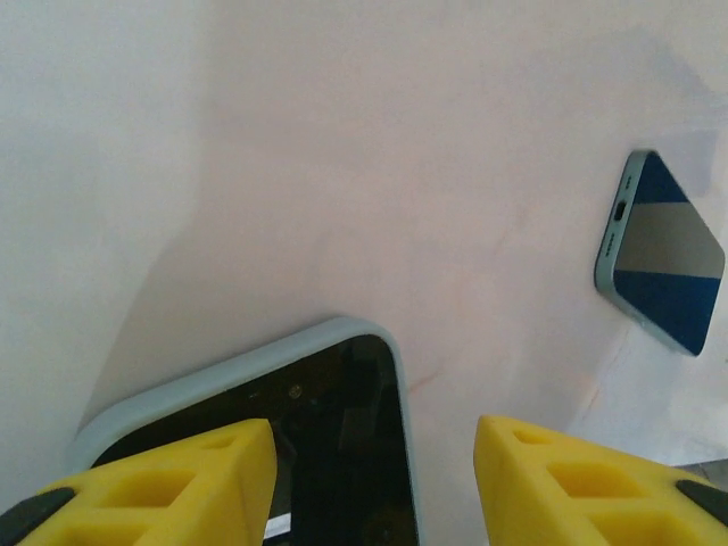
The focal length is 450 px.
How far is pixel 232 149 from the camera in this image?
0.09 meters

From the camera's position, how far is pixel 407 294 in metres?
0.13

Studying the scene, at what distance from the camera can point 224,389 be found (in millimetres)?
87

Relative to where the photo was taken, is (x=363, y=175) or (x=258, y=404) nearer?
(x=258, y=404)

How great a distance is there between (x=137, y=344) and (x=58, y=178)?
0.03 meters

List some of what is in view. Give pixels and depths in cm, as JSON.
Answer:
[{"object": "pale case", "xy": [228, 373], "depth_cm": 9.0}]

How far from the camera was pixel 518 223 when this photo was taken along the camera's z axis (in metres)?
0.16

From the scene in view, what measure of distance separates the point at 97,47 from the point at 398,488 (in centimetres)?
12.3

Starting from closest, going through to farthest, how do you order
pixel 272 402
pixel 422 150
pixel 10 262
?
pixel 10 262 < pixel 272 402 < pixel 422 150

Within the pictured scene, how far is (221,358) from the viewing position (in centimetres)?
9.7

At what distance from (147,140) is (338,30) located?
0.168 feet

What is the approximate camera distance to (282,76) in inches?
3.79

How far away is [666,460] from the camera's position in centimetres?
30.3

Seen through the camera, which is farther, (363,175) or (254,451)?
(363,175)

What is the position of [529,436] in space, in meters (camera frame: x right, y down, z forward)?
(0.030, 0.029, 0.080)

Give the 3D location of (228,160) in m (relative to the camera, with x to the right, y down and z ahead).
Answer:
(-0.028, -0.023, 0.091)

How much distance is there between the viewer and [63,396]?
80 millimetres

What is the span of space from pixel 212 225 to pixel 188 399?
0.113ft
